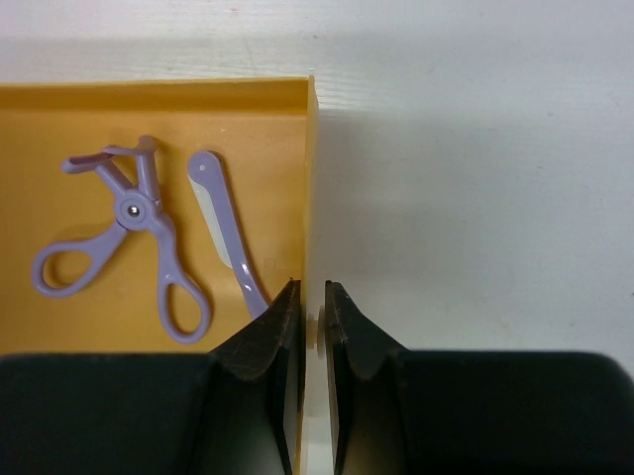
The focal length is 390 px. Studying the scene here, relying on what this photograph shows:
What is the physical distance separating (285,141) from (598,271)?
0.590ft

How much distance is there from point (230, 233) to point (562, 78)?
6.86 inches

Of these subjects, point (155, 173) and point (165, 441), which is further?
point (155, 173)

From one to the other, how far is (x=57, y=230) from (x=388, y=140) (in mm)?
167

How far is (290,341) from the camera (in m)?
0.095

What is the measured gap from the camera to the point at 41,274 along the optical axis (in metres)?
0.191

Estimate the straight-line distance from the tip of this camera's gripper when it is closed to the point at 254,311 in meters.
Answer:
0.052

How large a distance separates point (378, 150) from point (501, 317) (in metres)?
0.114

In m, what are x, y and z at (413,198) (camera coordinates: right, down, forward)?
(0.051, -0.019, 0.197)

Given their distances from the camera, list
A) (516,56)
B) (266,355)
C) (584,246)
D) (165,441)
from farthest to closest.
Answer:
(584,246) > (516,56) > (266,355) > (165,441)

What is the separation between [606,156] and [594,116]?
0.022 meters

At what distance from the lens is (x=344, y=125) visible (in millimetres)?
189

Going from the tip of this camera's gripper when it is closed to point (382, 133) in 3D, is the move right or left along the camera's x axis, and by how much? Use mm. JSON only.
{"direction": "right", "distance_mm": 34}

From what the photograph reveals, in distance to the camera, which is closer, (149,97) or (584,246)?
(149,97)

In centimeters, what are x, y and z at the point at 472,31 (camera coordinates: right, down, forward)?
(7.4, -9.5, 18.0)

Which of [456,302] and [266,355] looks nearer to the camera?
[266,355]

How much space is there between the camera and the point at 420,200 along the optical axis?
19.7cm

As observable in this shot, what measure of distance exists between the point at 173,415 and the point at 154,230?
159 millimetres

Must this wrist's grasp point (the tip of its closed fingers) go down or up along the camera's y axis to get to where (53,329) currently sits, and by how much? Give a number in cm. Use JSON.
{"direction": "down", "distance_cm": 2.7}

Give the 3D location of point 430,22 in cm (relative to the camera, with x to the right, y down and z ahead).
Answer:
(5.4, -9.9, 17.9)

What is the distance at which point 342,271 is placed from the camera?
0.205 metres

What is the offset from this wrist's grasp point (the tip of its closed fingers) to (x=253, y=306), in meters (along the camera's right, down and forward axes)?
(-0.029, 0.013, 0.039)

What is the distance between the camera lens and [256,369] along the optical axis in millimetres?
67

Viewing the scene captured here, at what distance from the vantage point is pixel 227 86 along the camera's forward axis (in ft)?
0.506

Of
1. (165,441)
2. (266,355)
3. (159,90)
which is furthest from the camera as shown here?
(159,90)

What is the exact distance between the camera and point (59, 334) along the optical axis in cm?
20.0

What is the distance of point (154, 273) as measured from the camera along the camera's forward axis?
191 millimetres
